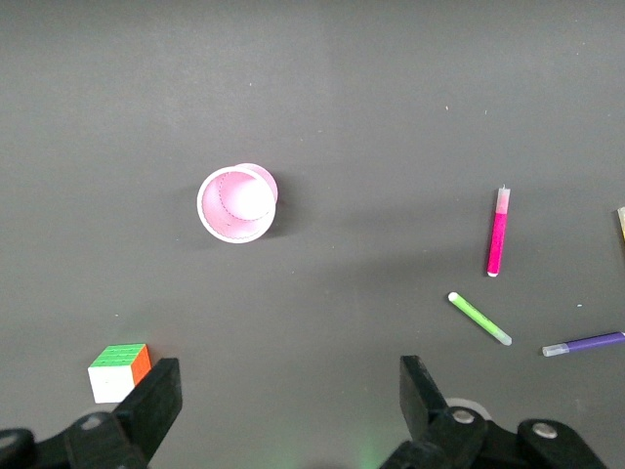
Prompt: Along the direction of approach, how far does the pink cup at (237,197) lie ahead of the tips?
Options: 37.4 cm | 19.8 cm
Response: 37.4 cm

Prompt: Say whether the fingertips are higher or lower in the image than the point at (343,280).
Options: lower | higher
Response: lower

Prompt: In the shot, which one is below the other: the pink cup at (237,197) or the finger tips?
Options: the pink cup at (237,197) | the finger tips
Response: the finger tips

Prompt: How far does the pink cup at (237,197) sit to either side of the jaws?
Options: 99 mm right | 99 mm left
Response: 99 mm left

